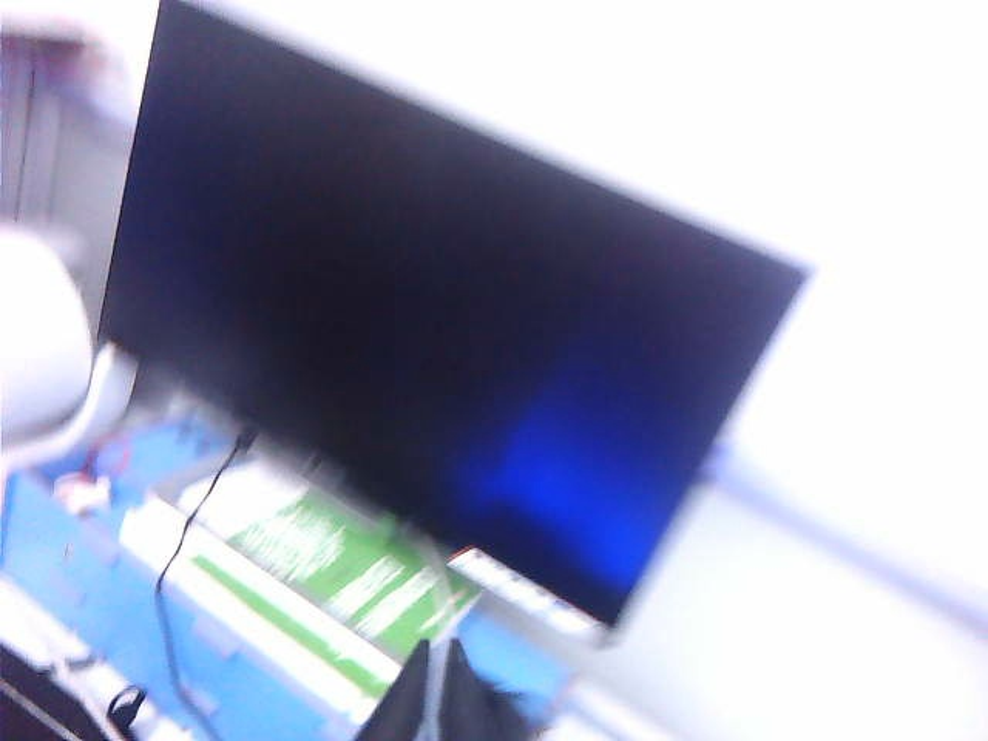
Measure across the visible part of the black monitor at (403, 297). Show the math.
Actual span ≈ 29.1 cm
Opposite edges: (324, 458), (485, 134)
Span in pixels = sqrt((485 - 324)^2 + (458 - 134)^2) = 362 px
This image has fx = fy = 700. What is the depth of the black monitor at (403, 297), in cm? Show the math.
Depth = focal length * actual span / span in pixels = 700 * 29.1 / 362 = 56.3 cm
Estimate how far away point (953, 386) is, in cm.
49.7
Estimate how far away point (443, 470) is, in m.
0.544
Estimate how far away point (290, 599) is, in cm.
56.7
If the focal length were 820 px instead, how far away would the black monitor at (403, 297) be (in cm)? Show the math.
Depth = focal length * actual span / span in pixels = 820 * 29.1 / 362 = 65.9 cm
